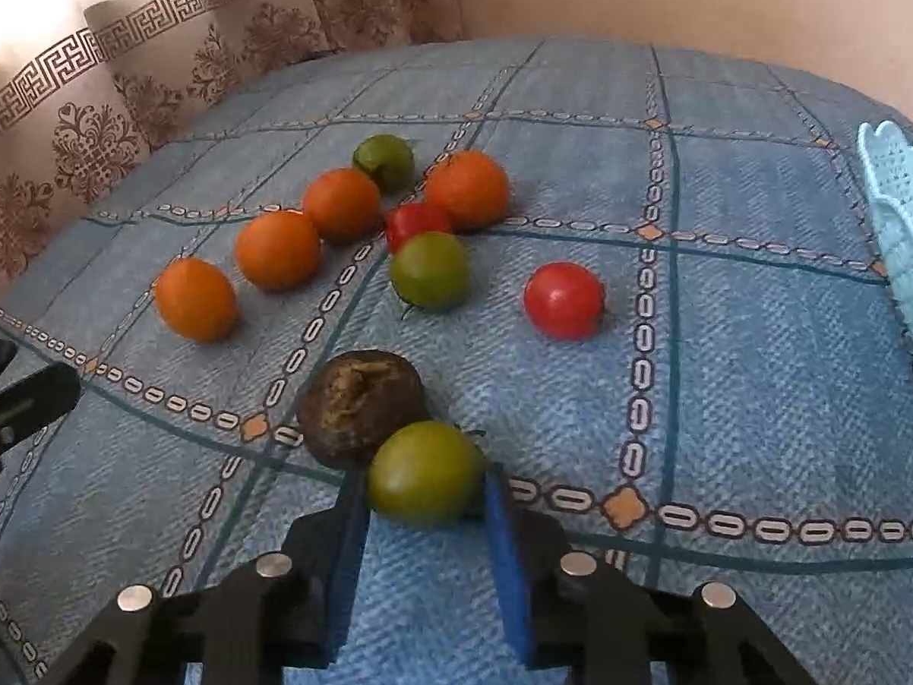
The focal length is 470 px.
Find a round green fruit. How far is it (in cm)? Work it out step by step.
Location: (424, 478)
Opposite edges: (396, 523), (454, 426)
Size in the image = sqrt((454 - 396)^2 + (523 - 426)^2) = 113 px
Actual size ≈ 3.0 cm
Distance from the camera = focal length * actual size / size in the image = 470 * 3.0 / 113 = 12.5 cm
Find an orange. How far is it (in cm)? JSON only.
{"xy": [340, 204], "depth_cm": 21.0}
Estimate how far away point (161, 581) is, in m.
0.129
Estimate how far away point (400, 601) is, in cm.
11.5
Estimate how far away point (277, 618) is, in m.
0.067
